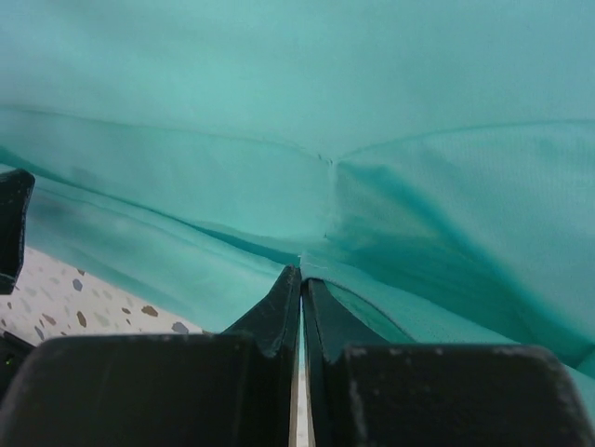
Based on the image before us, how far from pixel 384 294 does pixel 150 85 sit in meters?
0.177

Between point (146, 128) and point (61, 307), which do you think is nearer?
point (146, 128)

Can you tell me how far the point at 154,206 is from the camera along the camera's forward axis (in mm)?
252

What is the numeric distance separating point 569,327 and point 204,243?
210 millimetres

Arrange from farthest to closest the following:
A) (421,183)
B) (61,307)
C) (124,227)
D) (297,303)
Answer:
1. (61,307)
2. (124,227)
3. (421,183)
4. (297,303)

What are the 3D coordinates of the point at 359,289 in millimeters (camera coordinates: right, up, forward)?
(25, -28, 172)

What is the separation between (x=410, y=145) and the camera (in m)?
0.166

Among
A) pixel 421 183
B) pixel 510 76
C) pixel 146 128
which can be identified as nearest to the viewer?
pixel 510 76

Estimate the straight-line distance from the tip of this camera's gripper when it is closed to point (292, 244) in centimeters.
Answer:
6.8

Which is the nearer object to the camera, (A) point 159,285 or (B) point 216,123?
(B) point 216,123

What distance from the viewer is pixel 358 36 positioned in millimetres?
158

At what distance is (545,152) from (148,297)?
0.905 feet

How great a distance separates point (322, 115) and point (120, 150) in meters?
0.148

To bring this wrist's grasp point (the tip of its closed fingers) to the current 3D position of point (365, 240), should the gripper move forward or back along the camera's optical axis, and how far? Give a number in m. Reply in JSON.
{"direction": "forward", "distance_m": 0.042}

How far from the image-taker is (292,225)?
0.690 feet

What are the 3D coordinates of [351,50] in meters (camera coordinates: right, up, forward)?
(0.021, 0.079, 0.161)

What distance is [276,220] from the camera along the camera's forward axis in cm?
21.3

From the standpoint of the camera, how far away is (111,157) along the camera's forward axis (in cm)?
25.1

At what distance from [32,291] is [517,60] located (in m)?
0.463

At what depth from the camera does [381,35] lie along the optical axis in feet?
0.505

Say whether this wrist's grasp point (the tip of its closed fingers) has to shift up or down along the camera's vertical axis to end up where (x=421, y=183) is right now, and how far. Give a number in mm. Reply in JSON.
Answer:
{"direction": "up", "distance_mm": 39}

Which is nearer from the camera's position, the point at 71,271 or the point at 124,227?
the point at 124,227

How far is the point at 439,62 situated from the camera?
150mm

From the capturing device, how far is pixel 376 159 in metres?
0.173

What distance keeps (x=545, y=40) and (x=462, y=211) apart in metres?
0.072

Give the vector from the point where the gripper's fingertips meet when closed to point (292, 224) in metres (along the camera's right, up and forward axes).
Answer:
(-0.006, 0.020, 0.061)

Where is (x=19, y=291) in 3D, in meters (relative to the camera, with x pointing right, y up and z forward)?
(-0.313, -0.069, 0.395)
